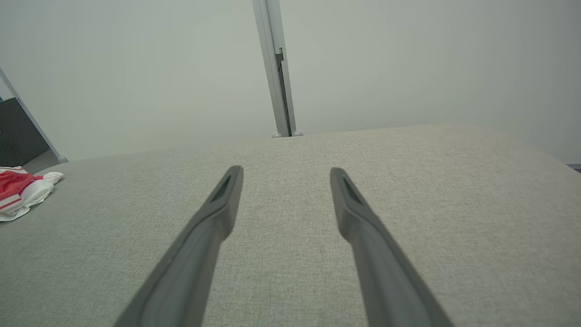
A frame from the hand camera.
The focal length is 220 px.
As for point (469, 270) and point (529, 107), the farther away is point (529, 107).
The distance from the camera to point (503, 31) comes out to 516 mm.
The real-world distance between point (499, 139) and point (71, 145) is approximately 1338 mm.
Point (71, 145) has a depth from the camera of 880 mm.
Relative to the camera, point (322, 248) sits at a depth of 208 mm.
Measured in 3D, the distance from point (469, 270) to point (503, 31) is 654 mm.
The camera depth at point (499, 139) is 333 mm.
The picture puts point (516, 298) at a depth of 153 mm.
